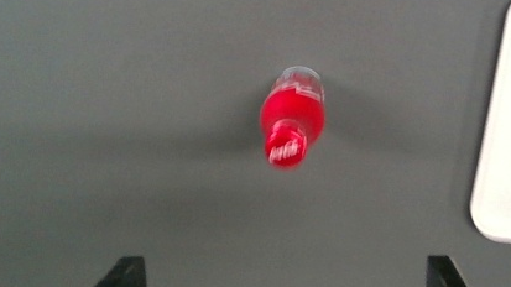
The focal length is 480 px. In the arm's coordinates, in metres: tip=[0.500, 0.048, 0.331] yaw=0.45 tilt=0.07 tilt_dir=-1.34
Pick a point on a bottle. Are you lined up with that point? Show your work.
Bottle: at (293, 109)
Where the gripper would land: (299, 144)
Error right in the image ≈ -0.005 m
Error up in the image ≈ 0.015 m
Image right, in the arm's axes = (cos(yaw), sin(yaw)) = (cos(0.45), sin(0.45)) = (0.900, 0.435)
Image up, in the arm's axes = (-sin(yaw), cos(yaw)) = (-0.435, 0.900)
Move = error right × image right + error up × image up = -0.005 × (0.900, 0.435) + 0.015 × (-0.435, 0.900) = (-0.011, 0.011) m
New position = tip + move = (0.500, 0.048) + (-0.011, 0.011) = (0.489, 0.059) m
Length of the move = √((-0.011)² + 0.011²) = 0.016 m
Lined up (within 0.02 m)? 0.016 < 0.02, so yes
